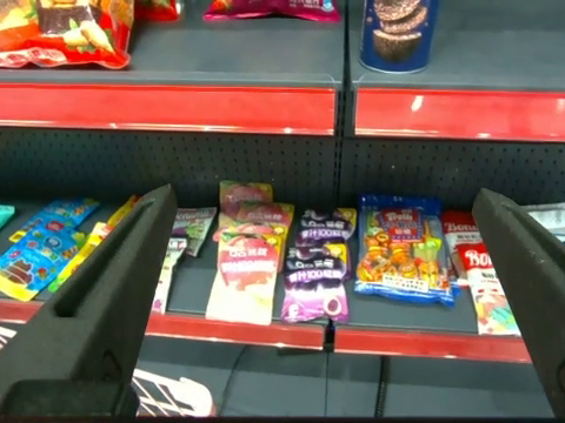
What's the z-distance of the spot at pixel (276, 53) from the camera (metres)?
0.376 m

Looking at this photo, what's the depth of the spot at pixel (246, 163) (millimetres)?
759 mm

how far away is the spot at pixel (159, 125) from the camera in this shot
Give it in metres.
0.355 m

